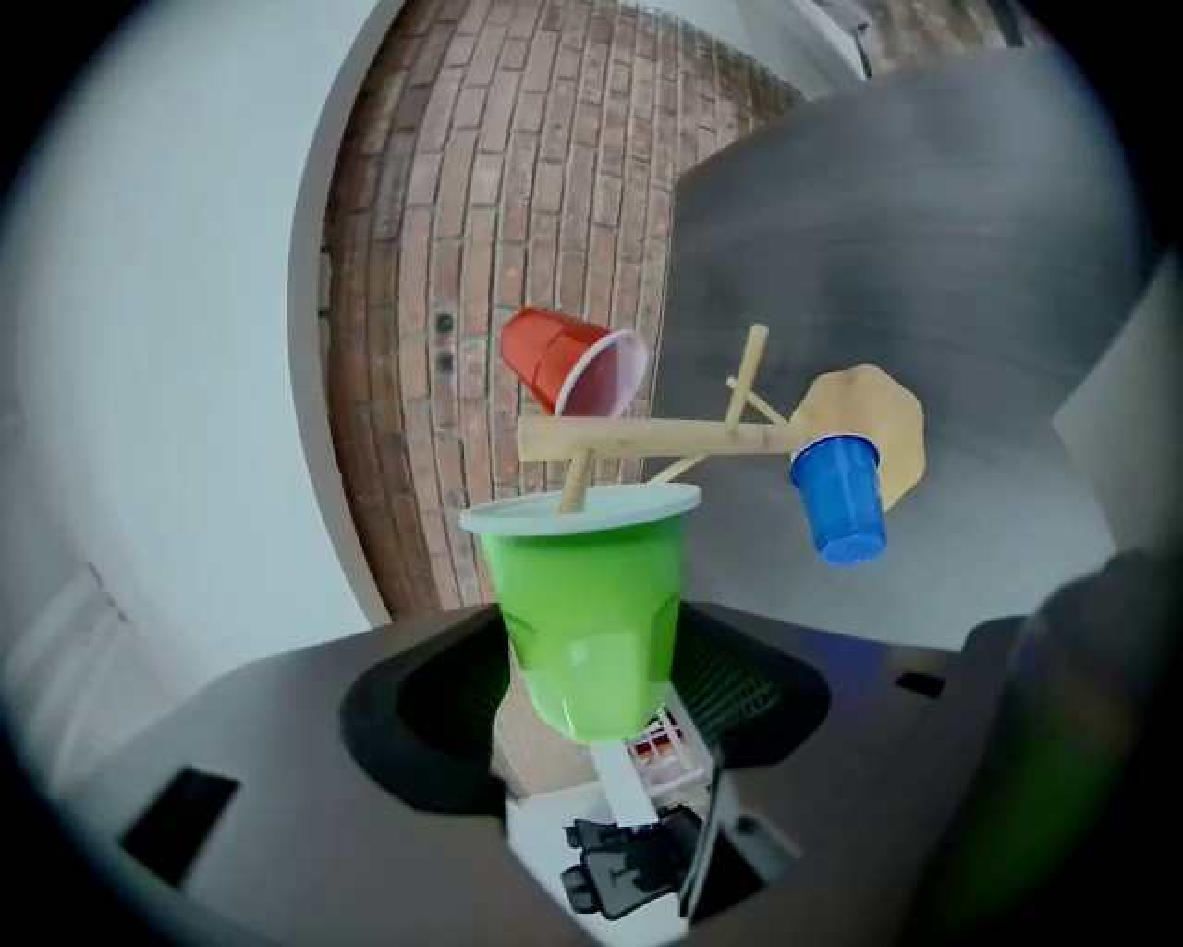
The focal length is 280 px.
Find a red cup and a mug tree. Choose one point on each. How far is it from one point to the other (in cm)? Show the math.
Red cup: pixel (568, 363), depth: about 13.0 cm
Mug tree: pixel (647, 437), depth: about 14.2 cm
Offset in the image plane: about 5.3 cm
Depth offset = 14.2 - 13.0 = 1.2 cm
Total distance = sqrt(offset in the image plane^2 + depth offset^2) = sqrt(5.3^2 + 1.2^2) = 5.4 cm
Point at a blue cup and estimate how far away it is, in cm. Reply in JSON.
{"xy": [841, 496], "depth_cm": 14.9}
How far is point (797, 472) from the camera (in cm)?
19.8
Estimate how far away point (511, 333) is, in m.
0.157
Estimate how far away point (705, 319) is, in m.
0.443
